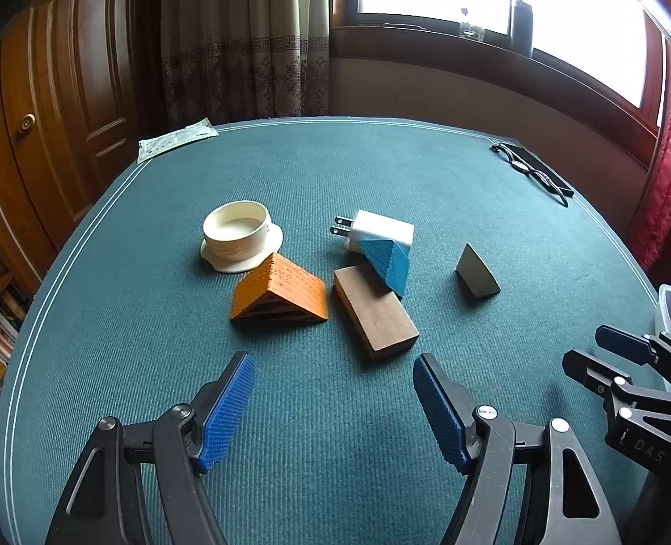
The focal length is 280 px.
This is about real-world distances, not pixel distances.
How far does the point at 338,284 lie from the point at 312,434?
3.47 inches

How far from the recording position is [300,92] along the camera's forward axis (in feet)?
2.304

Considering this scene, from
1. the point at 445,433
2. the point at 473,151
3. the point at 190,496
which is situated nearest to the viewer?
the point at 190,496

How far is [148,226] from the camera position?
0.729 ft

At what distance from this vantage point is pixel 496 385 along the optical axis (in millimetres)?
131

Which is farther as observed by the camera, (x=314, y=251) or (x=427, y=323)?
(x=314, y=251)

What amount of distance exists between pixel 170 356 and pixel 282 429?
81 mm

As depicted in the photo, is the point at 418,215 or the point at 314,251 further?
the point at 418,215

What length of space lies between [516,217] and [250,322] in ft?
0.937

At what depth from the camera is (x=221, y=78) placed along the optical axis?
675 mm

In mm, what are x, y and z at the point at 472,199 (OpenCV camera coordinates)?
(150, -82, 269)

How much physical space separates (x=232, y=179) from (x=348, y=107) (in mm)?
672

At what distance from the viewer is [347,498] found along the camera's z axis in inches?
3.65

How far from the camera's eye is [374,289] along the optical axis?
6.31 inches

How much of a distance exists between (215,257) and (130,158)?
3.360ft

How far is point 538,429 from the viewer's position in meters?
0.062

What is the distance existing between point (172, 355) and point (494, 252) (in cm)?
25.4

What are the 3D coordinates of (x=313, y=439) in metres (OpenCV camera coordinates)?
(-0.010, 0.079, 0.113)

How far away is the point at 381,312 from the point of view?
0.149 metres

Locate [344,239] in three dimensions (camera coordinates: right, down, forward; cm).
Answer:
(0.7, -2.5, 21.1)

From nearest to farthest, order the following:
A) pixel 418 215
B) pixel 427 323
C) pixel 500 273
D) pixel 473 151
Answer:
pixel 427 323, pixel 500 273, pixel 418 215, pixel 473 151

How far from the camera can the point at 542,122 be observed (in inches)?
19.46
